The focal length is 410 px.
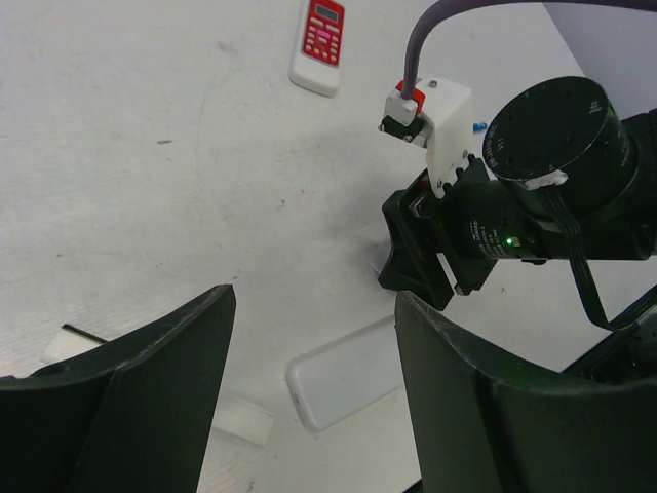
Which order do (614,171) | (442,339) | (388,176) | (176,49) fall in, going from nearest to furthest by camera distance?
(442,339), (614,171), (176,49), (388,176)

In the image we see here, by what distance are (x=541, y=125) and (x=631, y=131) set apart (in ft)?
0.136

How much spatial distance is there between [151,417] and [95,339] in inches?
8.40

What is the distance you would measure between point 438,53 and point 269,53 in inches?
9.69

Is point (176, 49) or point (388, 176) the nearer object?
point (176, 49)

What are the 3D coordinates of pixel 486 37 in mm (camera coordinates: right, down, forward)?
(237, -317, 593)

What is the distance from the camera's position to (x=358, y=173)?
415mm

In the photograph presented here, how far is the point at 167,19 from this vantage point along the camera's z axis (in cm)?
37.9

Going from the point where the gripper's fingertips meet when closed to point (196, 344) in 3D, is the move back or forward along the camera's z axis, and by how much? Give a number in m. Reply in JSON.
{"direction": "back", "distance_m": 0.039}

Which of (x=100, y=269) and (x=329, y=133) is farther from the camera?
(x=329, y=133)

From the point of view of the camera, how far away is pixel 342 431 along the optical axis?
1.062ft

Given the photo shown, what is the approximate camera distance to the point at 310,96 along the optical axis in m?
0.421

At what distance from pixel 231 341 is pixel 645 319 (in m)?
0.511

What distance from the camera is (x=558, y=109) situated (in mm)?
182

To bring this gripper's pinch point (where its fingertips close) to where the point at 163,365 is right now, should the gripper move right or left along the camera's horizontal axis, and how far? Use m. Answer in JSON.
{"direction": "left", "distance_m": 0.031}

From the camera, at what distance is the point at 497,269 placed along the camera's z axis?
45.0 centimetres

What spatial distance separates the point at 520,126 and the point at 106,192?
0.288m

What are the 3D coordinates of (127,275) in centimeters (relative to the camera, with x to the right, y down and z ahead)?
(-14.6, 1.8, 29.6)

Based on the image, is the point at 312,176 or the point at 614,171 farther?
the point at 312,176

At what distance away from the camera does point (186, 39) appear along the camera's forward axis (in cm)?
38.0

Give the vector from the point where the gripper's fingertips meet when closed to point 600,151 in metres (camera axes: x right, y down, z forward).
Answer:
(0.123, -0.060, 0.023)

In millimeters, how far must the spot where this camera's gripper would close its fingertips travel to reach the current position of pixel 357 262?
233

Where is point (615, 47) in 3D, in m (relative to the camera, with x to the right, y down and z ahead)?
(0.474, -0.334, 0.655)

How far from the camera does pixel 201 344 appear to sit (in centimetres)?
11.5

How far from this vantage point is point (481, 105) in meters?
0.535

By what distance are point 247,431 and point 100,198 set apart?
0.207 metres

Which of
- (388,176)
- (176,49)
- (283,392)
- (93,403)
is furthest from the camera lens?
(388,176)
